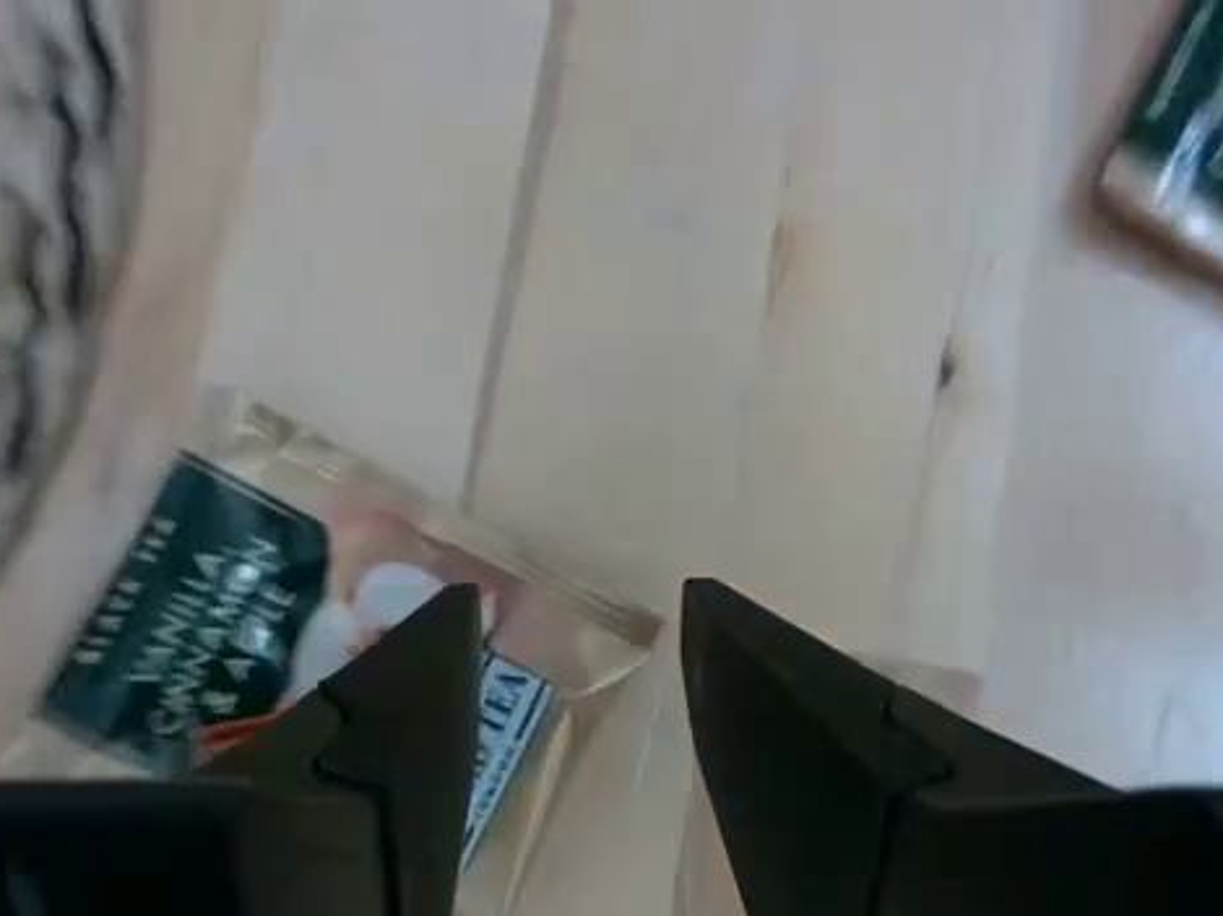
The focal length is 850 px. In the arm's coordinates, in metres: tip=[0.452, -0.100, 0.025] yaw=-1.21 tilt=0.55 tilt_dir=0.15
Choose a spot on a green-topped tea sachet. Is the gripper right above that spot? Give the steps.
Green-topped tea sachet: at (232, 612)
Where the gripper would land: (561, 625)
Error right in the picture ~ -0.047 m
Error up in the picture ~ 0.002 m
Picture right, in the arm's axes = (cos(yaw), sin(yaw)) = (cos(-1.21), sin(-1.21)) = (0.353, -0.936)
Picture up, in the arm's axes = (-sin(yaw), cos(yaw)) = (0.936, 0.353)
Move = error right * picture right + error up * picture up = -0.047 * (0.353, -0.936) + 0.002 * (0.936, 0.353) = (-0.015, 0.045) m
New position = tip + move = (0.452, -0.100) + (-0.015, 0.045) = (0.437, -0.055) m
Distance to move = sqrt((-0.015)**2 + 0.045**2) = 0.047 m
Lined up (within 0.02 m)? 0.047 >= 0.02, so no
